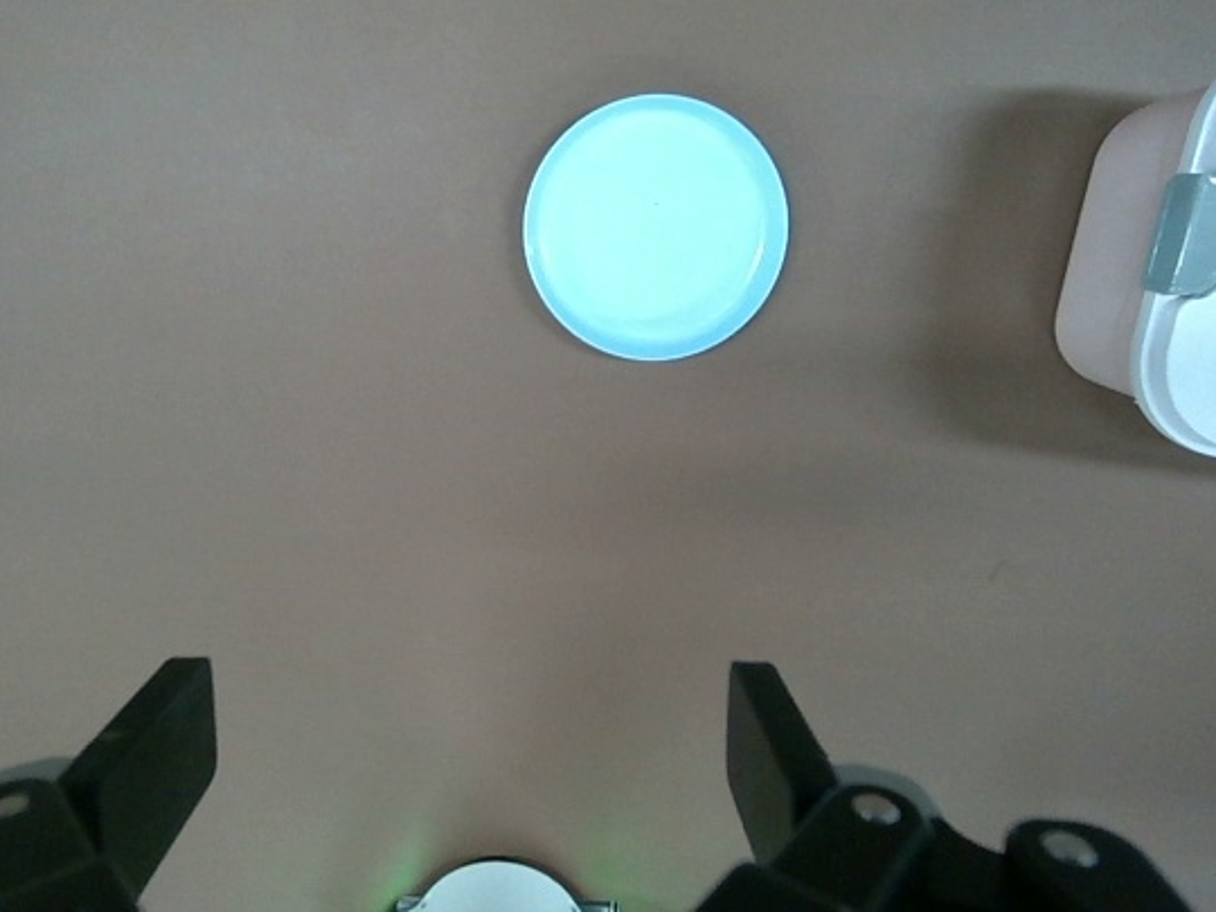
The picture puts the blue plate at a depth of 62.5 cm.
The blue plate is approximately 18.4 cm in width.
